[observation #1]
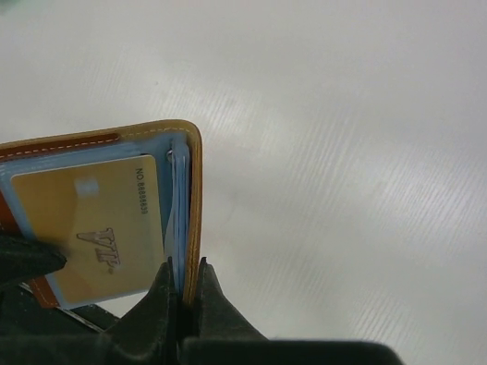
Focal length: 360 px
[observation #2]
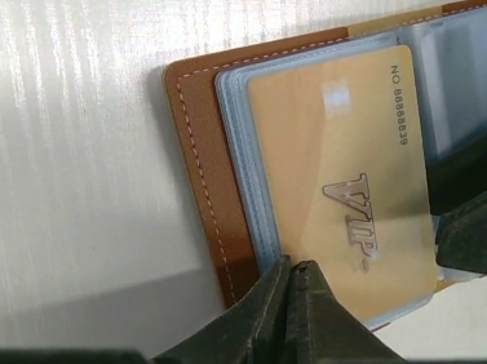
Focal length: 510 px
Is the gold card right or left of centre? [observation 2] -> right
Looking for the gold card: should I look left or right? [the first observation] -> left
